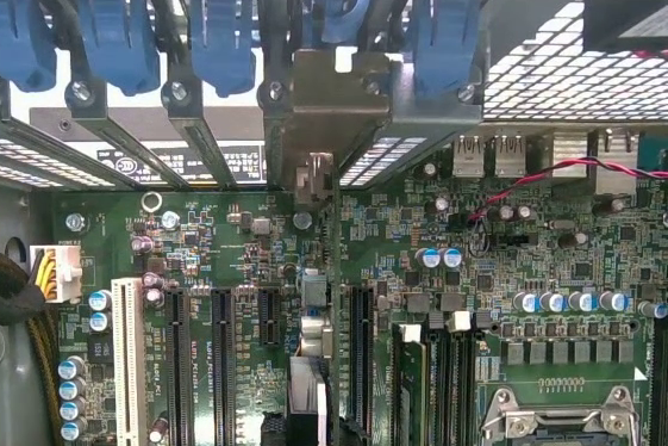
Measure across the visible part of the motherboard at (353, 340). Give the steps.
Physical size ≈ 27.6 cm
Edge pixels: (59, 319), (655, 362)
Size in the image = √((655 − 59)² + (362 − 319)²) = 598 px
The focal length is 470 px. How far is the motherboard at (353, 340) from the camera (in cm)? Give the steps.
Distance from the camera = focal length × physical size ÷ size in the image = 470 × 27.6 ÷ 598 = 21.7 cm
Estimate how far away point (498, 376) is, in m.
0.22
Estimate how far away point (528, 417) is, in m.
0.22
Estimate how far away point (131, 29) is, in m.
0.08
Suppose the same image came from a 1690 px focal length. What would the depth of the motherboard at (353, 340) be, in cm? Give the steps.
Distance from the camera = focal length × physical size ÷ size in the image = 1690 × 27.6 ÷ 598 = 78.0 cm
